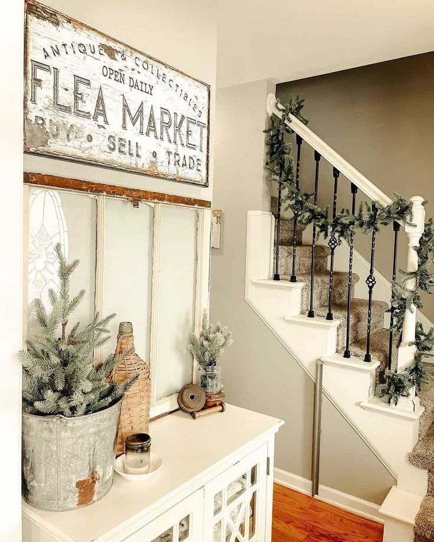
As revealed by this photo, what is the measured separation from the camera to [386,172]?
3.47 meters

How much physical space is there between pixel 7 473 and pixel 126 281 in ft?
2.26

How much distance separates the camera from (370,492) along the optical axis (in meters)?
2.42

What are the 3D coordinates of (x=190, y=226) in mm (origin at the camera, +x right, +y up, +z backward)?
(-108, 179, -1783)

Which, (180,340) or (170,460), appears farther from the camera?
(180,340)

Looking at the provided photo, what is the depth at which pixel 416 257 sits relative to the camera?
2.34 meters

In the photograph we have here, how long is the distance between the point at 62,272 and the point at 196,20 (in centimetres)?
121

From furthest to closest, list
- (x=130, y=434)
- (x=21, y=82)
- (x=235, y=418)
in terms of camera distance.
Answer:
1. (x=235, y=418)
2. (x=130, y=434)
3. (x=21, y=82)

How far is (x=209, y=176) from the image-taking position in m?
1.84

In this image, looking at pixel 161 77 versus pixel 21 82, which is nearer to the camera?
pixel 21 82

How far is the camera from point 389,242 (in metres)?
3.43

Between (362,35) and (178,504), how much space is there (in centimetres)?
236

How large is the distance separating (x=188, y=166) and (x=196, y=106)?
0.77 ft

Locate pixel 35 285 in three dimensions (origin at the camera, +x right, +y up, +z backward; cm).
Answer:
(-50, -4, -122)

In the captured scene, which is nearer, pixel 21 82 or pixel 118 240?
pixel 21 82

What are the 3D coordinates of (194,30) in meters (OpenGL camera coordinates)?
(-0.09, 0.94, -1.73)

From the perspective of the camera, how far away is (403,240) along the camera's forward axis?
3469 mm

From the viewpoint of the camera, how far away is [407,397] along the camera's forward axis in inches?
92.7

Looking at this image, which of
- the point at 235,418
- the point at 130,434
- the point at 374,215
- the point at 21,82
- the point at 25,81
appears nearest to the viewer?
the point at 21,82

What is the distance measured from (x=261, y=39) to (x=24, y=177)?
5.75 feet

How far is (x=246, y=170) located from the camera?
2.94m

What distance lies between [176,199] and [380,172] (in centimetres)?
239

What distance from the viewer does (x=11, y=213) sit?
3.20 feet
